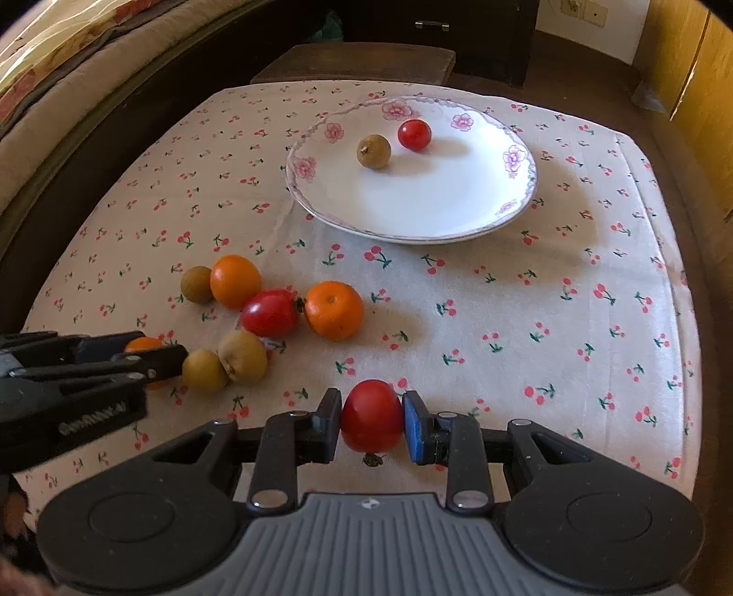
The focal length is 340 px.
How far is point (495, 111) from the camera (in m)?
0.302
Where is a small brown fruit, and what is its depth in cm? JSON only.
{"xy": [372, 151], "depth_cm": 24.3}
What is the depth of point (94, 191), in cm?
29.3
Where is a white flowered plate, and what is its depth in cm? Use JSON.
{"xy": [472, 180], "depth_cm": 24.5}
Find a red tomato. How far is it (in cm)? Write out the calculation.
Position in the image: (372, 421)
Opposite edges: (372, 379), (372, 452)
Span in the image = 452 − 379 = 73 px
Physical span ≈ 2.9 cm
Distance from the camera = focal length × physical span ÷ span in the image = 340 × 2.9 ÷ 73 = 13.5 cm
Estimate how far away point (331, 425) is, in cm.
10.6
